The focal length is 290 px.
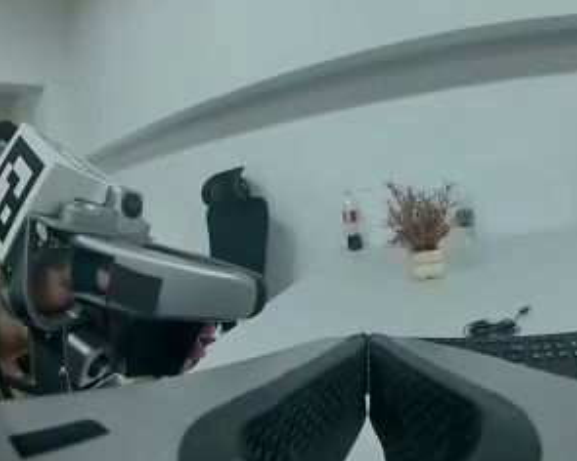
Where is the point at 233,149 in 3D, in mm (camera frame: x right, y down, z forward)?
(-278, -393, 1458)

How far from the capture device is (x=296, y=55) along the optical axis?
1.00 metres

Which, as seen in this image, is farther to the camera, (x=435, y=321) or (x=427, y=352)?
(x=435, y=321)

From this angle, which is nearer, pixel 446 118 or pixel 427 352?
pixel 427 352

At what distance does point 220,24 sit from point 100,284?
1404 millimetres

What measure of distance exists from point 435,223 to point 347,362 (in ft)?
2.24

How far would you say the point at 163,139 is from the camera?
174.9cm

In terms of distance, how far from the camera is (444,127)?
0.92 m

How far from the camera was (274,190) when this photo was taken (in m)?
1.38

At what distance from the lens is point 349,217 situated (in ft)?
3.75

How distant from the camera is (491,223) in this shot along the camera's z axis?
2.946 feet

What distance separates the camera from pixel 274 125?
130.0 cm

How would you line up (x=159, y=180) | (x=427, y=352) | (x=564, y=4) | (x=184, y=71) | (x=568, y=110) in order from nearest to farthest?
(x=427, y=352) → (x=564, y=4) → (x=568, y=110) → (x=184, y=71) → (x=159, y=180)

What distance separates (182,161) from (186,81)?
1.561 ft

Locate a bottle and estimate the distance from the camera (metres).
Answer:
[351, 223], 1.147 metres

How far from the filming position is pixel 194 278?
0.15 meters

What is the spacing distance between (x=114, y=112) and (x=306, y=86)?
1.32m

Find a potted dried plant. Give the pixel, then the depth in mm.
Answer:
[421, 227], 706 mm

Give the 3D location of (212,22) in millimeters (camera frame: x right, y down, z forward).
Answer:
(-396, -928, 1196)
